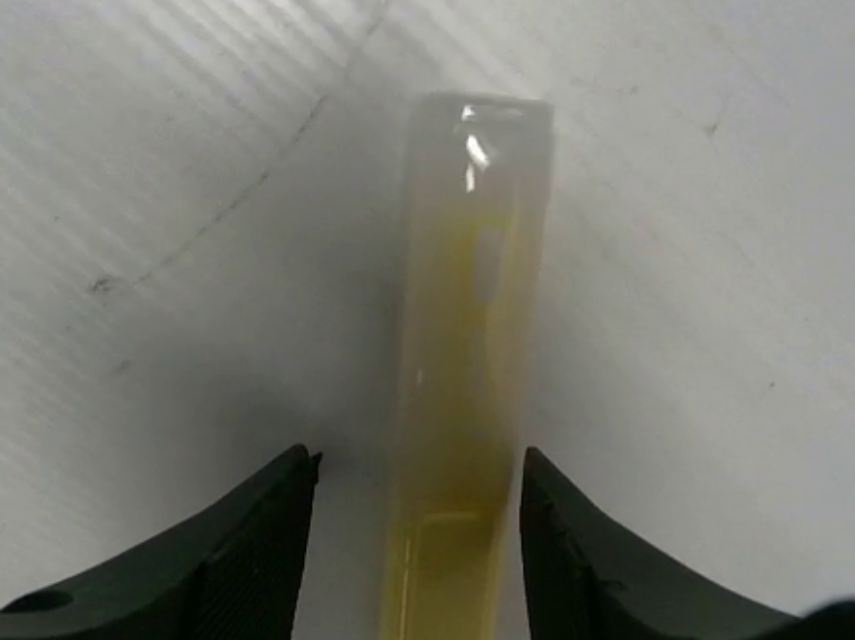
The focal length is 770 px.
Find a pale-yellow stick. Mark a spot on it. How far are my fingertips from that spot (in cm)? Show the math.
Where the fingertips would meet: at (413, 461), depth ≈ 14.9 cm
Pale-yellow stick: at (465, 346), depth ≈ 13.9 cm
Ahead = object depth − fingertip depth = 13.9 − 14.9 = -1.0 cm
Right of the fingertips ≈ 1.0 cm
Down from the fingertips ≈ -2.2 cm
Distance = √(ahead² + right² + down²) = √((-1.0)² + 1.0² + (-2.2)²) = 2.6 cm
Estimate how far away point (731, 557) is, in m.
0.17
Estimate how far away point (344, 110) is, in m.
0.13
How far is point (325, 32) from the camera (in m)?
0.12
